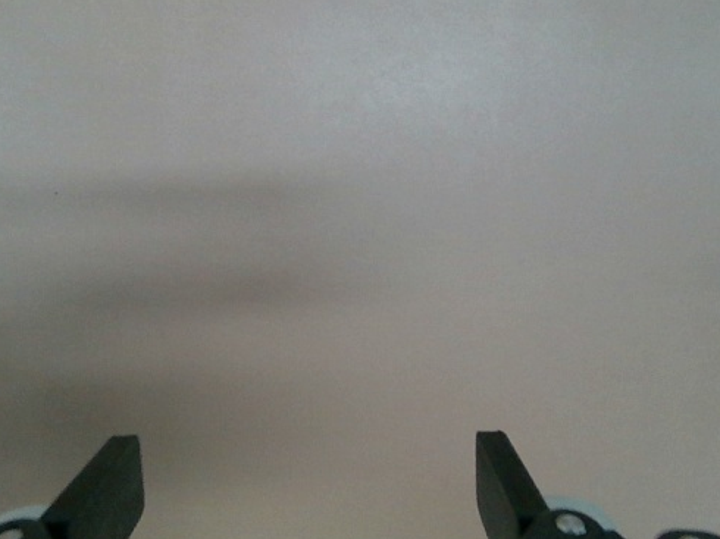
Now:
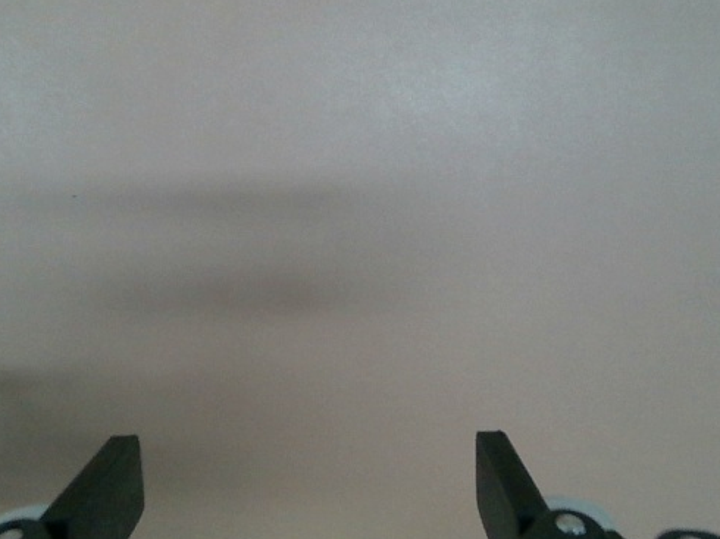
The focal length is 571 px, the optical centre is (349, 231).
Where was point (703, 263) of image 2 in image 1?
[669, 246]
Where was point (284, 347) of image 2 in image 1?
[272, 337]
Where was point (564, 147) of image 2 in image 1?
[541, 138]
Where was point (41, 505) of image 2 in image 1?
on the gripper
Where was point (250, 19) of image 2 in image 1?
[233, 13]
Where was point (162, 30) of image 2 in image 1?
[144, 23]
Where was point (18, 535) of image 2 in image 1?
on the gripper
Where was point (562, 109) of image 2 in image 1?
[538, 101]
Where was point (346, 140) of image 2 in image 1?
[330, 133]
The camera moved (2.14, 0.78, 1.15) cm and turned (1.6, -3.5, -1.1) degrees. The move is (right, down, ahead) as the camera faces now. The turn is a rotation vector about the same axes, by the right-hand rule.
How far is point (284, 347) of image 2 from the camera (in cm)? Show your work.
In image 1: (272, 337)
Lens distortion: small
With the camera's turn undone = (272, 337) rotated by (-1.6, 3.5, 1.1) degrees = (305, 352)
Disparity in x = 305 − 284 = 21 px
Pixels from centre = 305 − 349 = -44 px
Depth = (focal length × move right − pixels from centre × move ahead) / disparity = (571 × 2.14 − (-44) × 1.15) / 21 = (1221.94 − (-50.6)) / 21 = 1272.54 / 21 = 60.6 cm
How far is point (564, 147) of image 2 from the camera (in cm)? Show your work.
In image 1: (541, 138)
Lens distortion: small
With the camera's turn undone = (541, 138) rotated by (-1.6, 3.5, 1.1) degrees = (581, 156)
Disparity in x = 581 − 564 = 17 px
Pixels from centre = 581 − 349 = 232 px
Depth = (focal length × move right − pixels from centre × move ahead) / disparity = (571 × 2.14 − 232 × 1.15) / 17 = (1221.94 − 266.8) / 17 = 955.14 / 17 = 56.2 cm
